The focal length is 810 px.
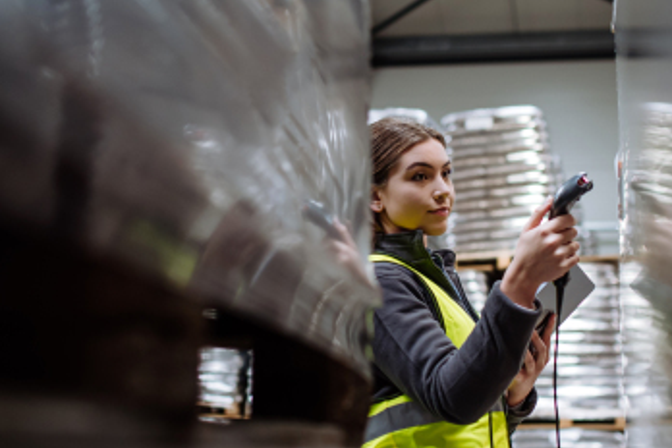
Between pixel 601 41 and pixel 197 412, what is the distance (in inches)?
274

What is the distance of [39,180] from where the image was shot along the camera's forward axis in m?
0.22

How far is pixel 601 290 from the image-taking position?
4011 millimetres

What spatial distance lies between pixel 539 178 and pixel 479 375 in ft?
9.55

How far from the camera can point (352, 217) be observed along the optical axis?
0.62 m

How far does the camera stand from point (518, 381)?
143 centimetres

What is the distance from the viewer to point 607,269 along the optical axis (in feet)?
13.2

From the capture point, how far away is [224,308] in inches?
13.3

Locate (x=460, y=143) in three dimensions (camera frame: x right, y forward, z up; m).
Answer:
(0.62, 4.03, 0.40)

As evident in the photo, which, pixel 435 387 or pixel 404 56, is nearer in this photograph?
pixel 435 387

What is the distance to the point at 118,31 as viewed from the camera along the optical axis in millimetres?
254

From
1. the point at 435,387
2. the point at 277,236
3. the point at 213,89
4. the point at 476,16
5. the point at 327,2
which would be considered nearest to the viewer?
the point at 213,89

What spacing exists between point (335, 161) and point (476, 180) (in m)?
3.52

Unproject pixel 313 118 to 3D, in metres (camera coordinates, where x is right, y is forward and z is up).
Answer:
(-0.01, 0.49, 0.06)

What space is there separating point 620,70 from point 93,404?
1.15m

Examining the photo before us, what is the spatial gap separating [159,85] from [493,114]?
383 cm

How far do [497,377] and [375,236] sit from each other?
44 cm

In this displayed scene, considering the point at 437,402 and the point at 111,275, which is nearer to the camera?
the point at 111,275

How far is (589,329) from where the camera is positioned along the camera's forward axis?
3944 millimetres

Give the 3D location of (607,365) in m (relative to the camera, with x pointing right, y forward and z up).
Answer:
(1.35, 3.94, -0.71)

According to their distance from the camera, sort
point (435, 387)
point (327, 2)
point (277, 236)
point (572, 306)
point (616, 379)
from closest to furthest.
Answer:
1. point (277, 236)
2. point (327, 2)
3. point (435, 387)
4. point (572, 306)
5. point (616, 379)

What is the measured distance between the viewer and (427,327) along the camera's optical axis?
4.03 ft

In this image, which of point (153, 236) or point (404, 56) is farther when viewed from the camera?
point (404, 56)
